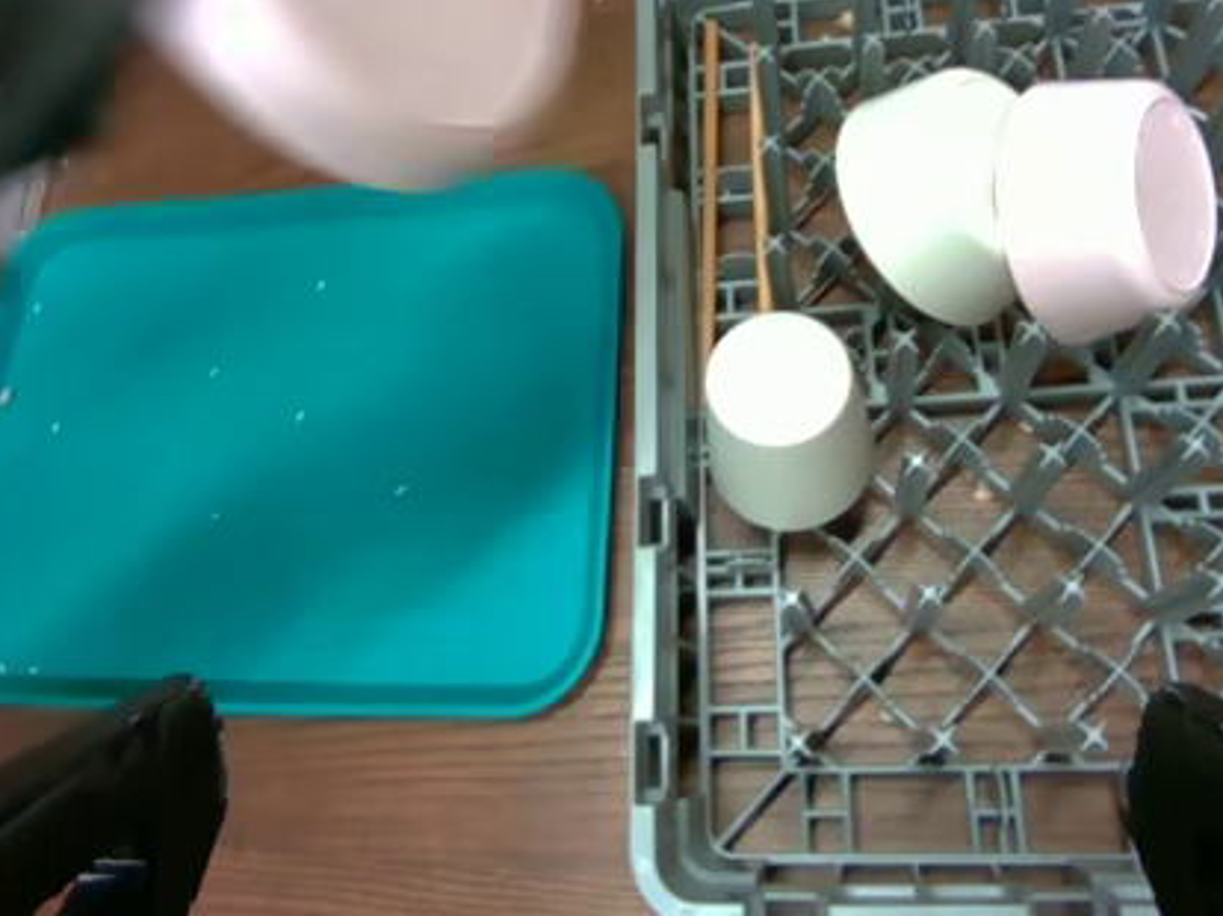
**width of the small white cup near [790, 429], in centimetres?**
6.4 cm

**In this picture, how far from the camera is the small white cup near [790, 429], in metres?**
0.360 m

